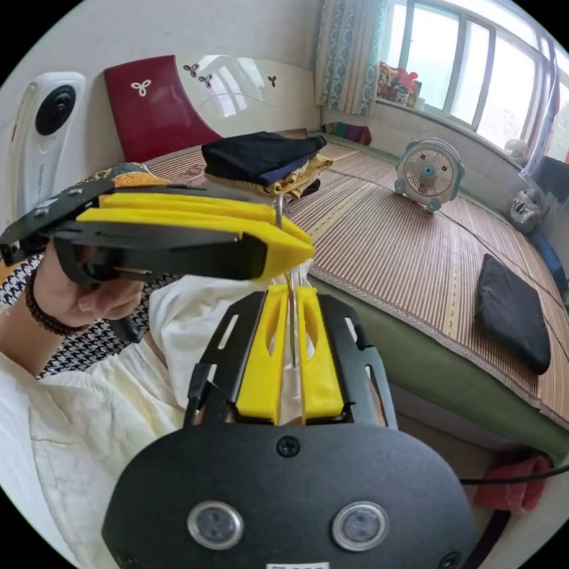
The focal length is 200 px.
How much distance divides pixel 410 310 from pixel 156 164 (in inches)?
45.10

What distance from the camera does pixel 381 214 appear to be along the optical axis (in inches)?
26.90

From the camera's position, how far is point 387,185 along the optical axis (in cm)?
89.2

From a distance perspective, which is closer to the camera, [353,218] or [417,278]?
[417,278]

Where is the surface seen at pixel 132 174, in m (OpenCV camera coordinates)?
(-0.519, -0.373, 0.518)

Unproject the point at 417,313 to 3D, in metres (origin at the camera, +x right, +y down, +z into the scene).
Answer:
(0.313, 0.066, 0.412)

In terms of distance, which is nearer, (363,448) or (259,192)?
(363,448)

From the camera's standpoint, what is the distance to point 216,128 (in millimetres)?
939

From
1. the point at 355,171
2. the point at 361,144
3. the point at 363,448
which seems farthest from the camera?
the point at 361,144

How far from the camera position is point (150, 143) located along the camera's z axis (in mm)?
703

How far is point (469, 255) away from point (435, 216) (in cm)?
27.0

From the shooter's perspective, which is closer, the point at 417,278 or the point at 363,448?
the point at 363,448

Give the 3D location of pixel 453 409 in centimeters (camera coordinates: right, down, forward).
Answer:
(43.4, 32.0, 34.4)

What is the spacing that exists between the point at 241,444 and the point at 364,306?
1.446ft

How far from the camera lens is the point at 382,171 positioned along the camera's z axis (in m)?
1.067

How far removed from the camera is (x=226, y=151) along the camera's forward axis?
1.760ft

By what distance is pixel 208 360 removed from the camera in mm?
74

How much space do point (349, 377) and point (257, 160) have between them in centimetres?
60.2

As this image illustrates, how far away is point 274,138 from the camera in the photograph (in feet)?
2.038

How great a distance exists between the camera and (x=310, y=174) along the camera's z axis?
61.4 centimetres

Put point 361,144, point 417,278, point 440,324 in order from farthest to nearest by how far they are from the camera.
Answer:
point 361,144 > point 417,278 > point 440,324

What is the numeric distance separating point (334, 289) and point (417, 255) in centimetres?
32.8

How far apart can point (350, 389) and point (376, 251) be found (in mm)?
558
